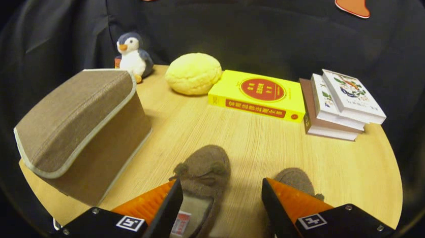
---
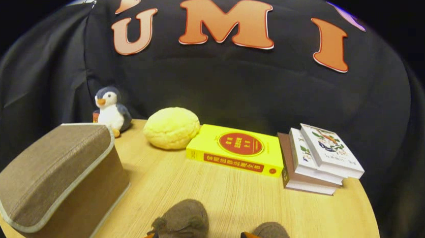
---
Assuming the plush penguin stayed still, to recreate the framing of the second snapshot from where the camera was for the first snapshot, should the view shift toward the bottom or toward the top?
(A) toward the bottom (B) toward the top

B

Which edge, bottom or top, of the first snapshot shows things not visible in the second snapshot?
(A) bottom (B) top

A

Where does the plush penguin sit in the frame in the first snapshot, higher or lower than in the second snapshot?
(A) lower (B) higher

B

